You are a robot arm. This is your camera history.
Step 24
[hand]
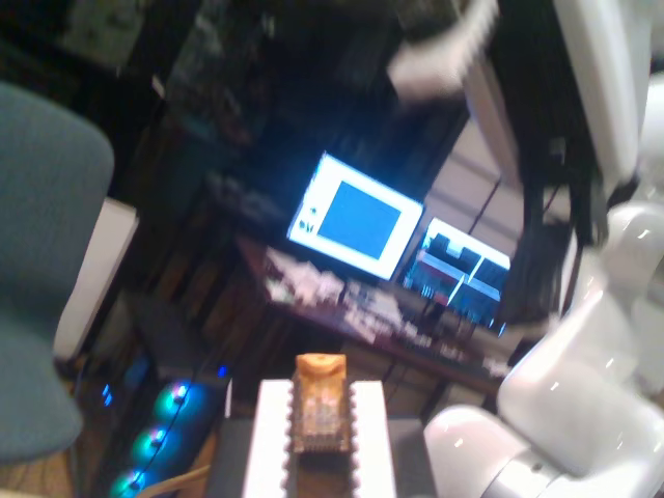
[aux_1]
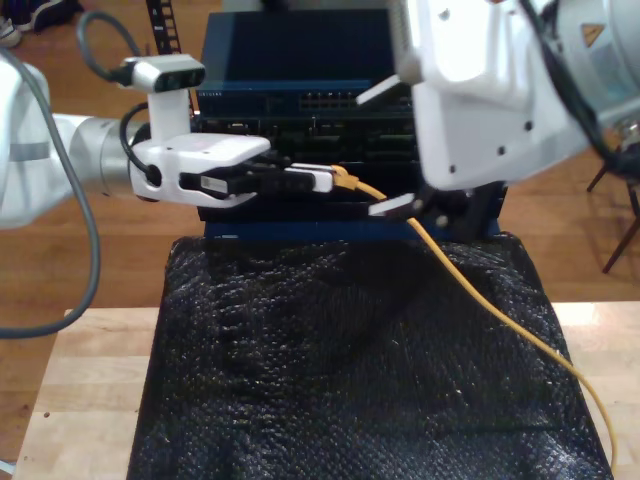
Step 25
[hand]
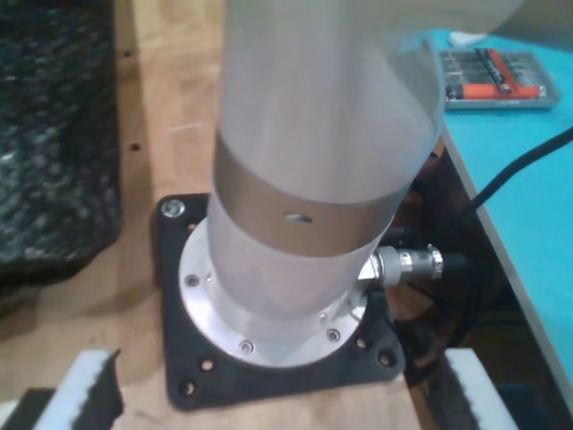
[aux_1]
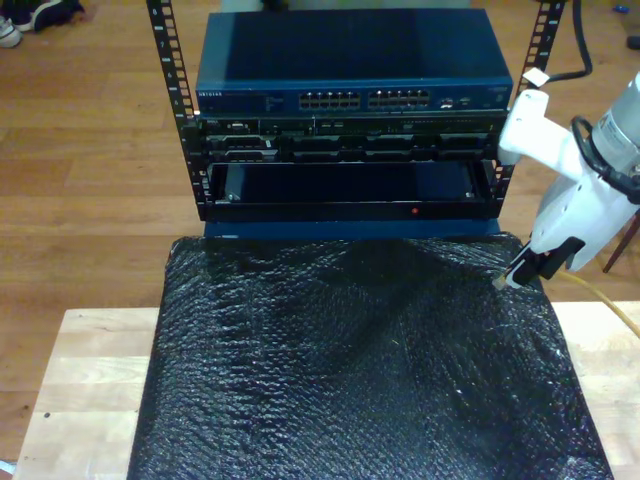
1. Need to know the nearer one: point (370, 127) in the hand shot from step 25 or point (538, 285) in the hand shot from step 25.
Point (370, 127) in the hand shot from step 25
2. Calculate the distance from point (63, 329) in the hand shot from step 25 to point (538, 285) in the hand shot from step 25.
0.61 metres
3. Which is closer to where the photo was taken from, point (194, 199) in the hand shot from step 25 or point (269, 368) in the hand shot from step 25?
Point (269, 368) in the hand shot from step 25
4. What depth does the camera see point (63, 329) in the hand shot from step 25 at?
0.32 metres
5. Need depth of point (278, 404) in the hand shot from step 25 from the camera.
0.32 metres
